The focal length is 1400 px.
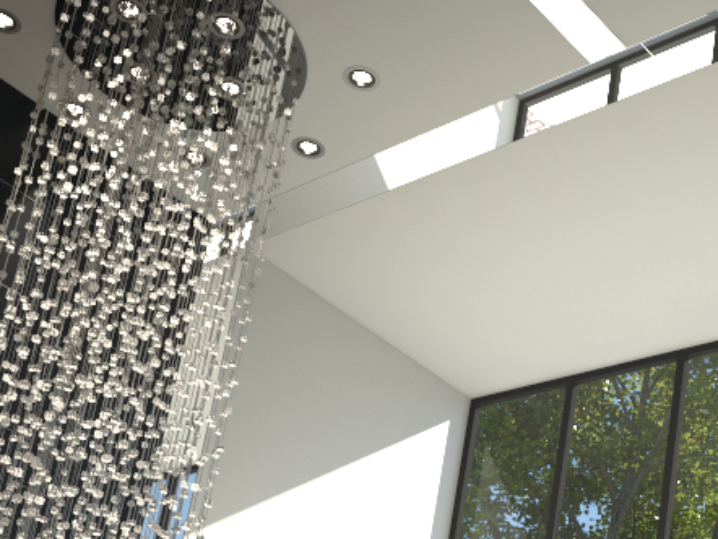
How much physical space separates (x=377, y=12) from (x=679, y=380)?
344 cm

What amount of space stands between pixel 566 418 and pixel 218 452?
3681 millimetres

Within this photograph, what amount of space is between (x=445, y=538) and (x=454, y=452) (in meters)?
0.65

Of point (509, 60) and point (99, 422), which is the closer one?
point (99, 422)

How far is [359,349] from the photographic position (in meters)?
9.70

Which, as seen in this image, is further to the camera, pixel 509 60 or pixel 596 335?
pixel 596 335

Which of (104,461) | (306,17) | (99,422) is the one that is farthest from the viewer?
(306,17)

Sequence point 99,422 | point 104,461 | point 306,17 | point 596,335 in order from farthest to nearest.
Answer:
point 596,335 > point 306,17 > point 99,422 > point 104,461

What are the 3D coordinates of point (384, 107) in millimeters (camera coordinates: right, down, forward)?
(130, -807, 7742)

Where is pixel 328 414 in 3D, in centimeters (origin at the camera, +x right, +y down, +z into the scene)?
(-20, 95, 932)

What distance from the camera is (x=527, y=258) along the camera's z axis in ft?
28.7

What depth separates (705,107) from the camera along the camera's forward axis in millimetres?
7314

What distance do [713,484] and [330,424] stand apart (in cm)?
249

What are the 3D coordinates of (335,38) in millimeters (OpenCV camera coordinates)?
(-118, -1091, 7344)

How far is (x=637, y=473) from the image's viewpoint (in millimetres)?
9088

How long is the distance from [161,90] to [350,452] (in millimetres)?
2776

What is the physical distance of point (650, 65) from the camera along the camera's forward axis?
713cm

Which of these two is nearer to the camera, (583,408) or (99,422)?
(99,422)

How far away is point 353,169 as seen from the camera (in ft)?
27.1

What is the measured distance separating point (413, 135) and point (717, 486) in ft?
9.39

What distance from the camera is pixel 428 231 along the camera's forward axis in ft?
28.4

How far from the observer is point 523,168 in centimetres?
797

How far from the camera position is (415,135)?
789 centimetres
